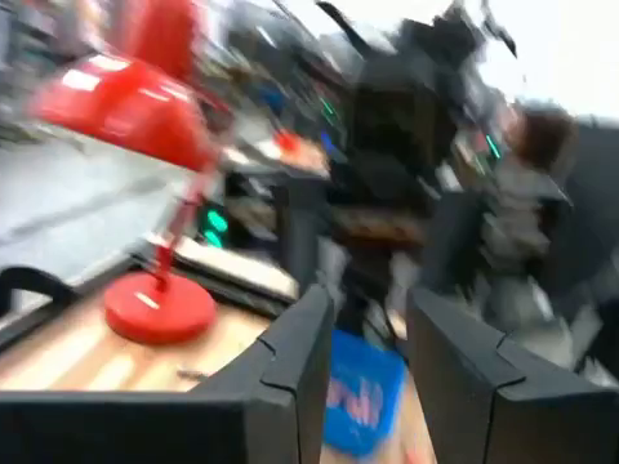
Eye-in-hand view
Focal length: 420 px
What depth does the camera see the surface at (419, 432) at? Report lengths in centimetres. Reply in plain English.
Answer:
The z-distance from the camera to the surface at (419, 432) is 54cm.
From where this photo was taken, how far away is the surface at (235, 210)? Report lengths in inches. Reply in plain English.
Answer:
The surface at (235, 210) sits 10in from the camera.
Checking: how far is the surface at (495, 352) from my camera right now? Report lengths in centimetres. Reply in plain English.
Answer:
The surface at (495, 352) lies at roughly 7cm from the camera.
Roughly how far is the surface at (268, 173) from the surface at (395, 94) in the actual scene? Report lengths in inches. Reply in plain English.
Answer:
A straight line from the surface at (268, 173) to the surface at (395, 94) would be 3in long.
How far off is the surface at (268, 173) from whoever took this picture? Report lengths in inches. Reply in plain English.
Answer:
The camera sees the surface at (268, 173) at a depth of 10in.
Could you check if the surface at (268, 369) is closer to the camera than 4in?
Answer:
yes
